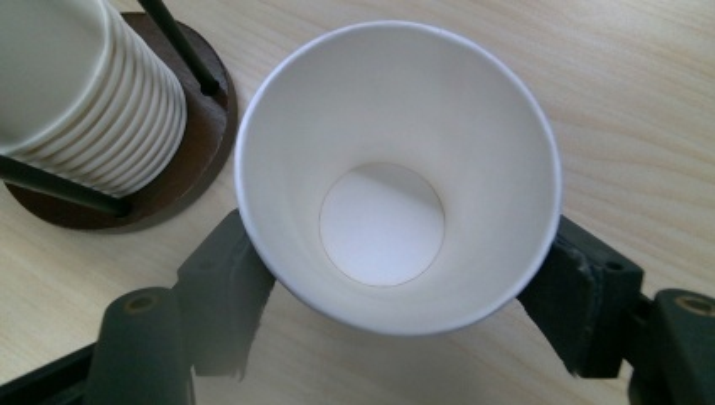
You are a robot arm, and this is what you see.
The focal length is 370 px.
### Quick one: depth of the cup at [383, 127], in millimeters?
About 104 millimeters.

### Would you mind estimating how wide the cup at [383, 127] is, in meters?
About 0.062 meters.

